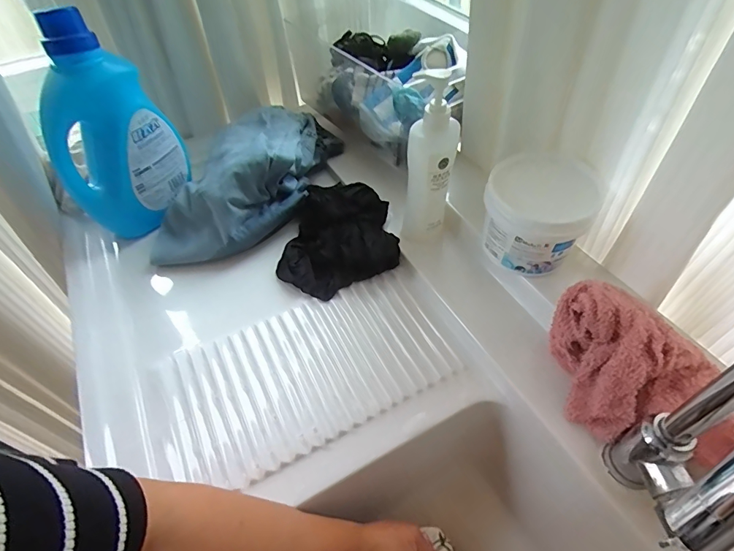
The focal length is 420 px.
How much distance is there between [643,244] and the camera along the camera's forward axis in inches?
18.42

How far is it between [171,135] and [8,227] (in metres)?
0.294

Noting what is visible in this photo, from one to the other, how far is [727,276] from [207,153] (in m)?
0.720

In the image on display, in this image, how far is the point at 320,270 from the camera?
0.583m

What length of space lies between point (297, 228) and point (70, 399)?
0.638 meters

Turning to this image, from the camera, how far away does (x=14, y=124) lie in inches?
24.21

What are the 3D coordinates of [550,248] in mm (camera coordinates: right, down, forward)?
(211, -32, 483)

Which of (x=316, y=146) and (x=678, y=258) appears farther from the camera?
(x=316, y=146)

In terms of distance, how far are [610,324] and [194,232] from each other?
545 mm

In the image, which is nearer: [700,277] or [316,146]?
[700,277]

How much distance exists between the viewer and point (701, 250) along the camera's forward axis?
476 mm

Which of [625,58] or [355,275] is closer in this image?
[625,58]

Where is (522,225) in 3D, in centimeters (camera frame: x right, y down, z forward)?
(16.9, -5.4, 45.7)

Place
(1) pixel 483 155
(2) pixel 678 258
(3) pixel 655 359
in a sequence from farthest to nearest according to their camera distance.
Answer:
(1) pixel 483 155 > (2) pixel 678 258 > (3) pixel 655 359

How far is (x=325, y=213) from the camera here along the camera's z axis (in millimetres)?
627

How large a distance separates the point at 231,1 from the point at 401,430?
26.32 inches

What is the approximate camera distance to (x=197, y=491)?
343mm

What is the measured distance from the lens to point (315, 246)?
23.68 inches

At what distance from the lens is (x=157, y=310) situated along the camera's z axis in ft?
2.701

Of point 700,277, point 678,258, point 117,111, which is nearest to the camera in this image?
point 678,258

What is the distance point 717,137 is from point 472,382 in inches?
13.14

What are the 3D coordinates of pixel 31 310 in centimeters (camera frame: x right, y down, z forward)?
(-63.8, 6.6, 80.1)

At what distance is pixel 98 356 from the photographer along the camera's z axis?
2.880 feet
